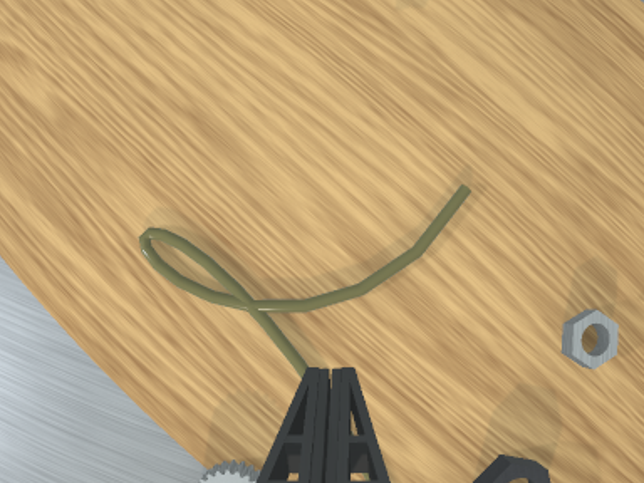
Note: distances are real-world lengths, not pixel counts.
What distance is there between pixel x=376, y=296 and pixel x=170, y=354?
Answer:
roughly 3.1 inches
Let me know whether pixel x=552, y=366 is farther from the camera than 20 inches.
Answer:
no
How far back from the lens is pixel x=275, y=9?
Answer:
roughly 8.2 inches
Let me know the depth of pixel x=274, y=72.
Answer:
roughly 8.1 inches
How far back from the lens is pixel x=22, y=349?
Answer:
roughly 7.7 inches
